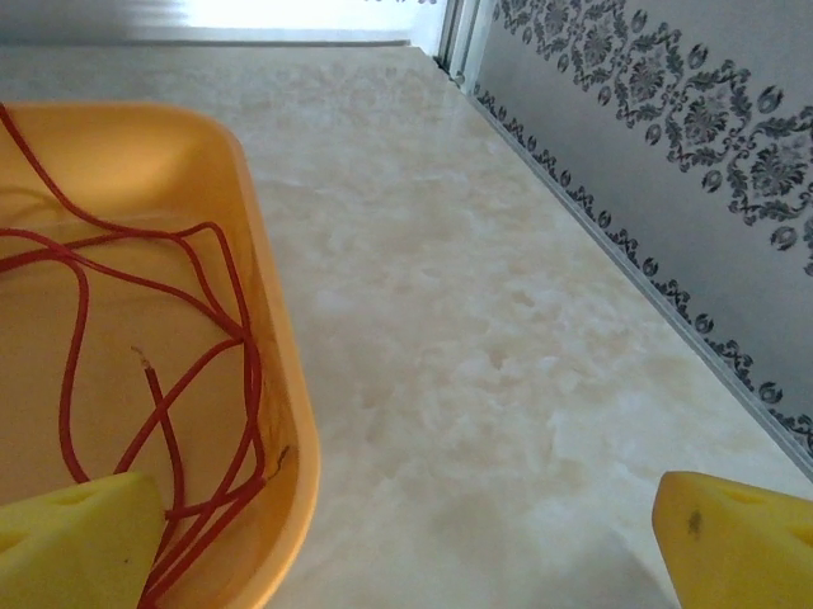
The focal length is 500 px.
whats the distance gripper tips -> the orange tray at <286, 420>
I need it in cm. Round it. roughly 7 centimeters
